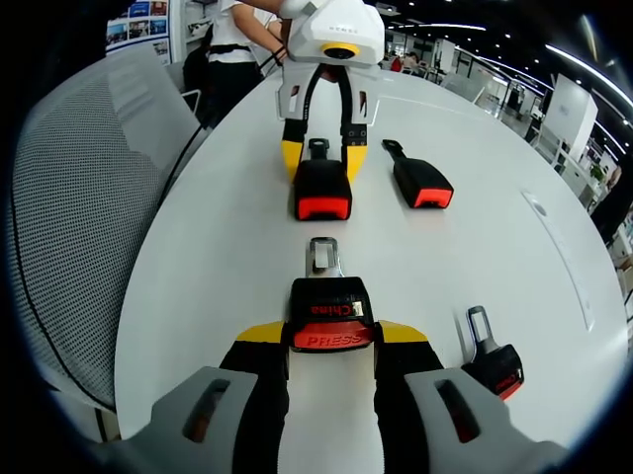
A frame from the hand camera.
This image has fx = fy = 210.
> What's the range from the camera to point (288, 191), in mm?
216 mm
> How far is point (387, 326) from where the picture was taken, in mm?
96 mm
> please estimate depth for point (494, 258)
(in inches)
6.6 in
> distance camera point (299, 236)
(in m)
0.178 m
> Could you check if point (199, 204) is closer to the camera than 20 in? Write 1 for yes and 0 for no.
1
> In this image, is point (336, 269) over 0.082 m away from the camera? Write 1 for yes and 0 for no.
1
